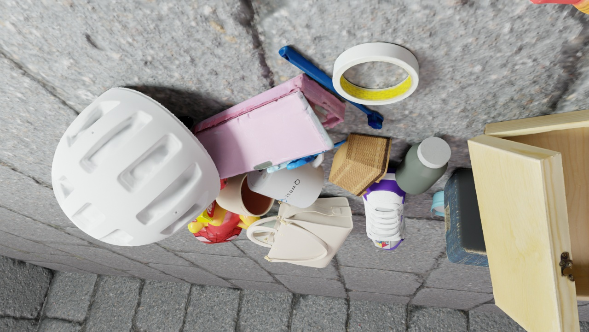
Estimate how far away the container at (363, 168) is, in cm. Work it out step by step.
Endpoints: (372, 135), (357, 196)
Physical size: about 9.7 cm
Size in the image = sqrt((372 - 357)^2 + (196 - 135)^2) = 63 px
Focal length: about 420 px
Depth = focal length * physical size / size in the image = 420 * 9.7 / 63 = 64.7 cm
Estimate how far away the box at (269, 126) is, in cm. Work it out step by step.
Endpoints: (214, 164), (344, 103)
Physical size: about 19.6 cm
Size in the image = sqrt((344 - 214)^2 + (164 - 103)^2) = 144 px
Depth = focal length * physical size / size in the image = 420 * 19.6 / 144 = 57.2 cm
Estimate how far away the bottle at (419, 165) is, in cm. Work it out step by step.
Endpoints: (446, 141), (400, 188)
Physical size: about 9.7 cm
Size in the image = sqrt((446 - 400)^2 + (188 - 141)^2) = 66 px
Depth = focal length * physical size / size in the image = 420 * 9.7 / 66 = 61.7 cm
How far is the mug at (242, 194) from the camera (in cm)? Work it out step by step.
Endpoints: (228, 178), (266, 213)
Physical size: about 10.0 cm
Size in the image = sqrt((266 - 228)^2 + (213 - 178)^2) = 52 px
Depth = focal length * physical size / size in the image = 420 * 10.0 / 52 = 80.8 cm
